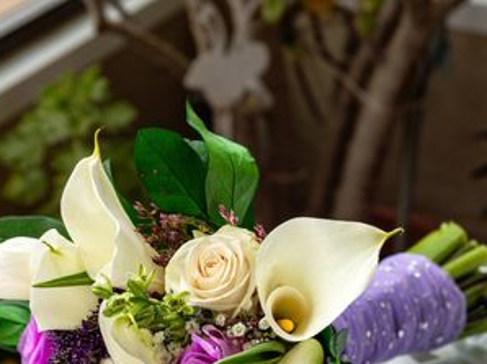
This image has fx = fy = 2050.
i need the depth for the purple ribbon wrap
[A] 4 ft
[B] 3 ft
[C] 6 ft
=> A
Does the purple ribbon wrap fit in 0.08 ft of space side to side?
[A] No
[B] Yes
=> A
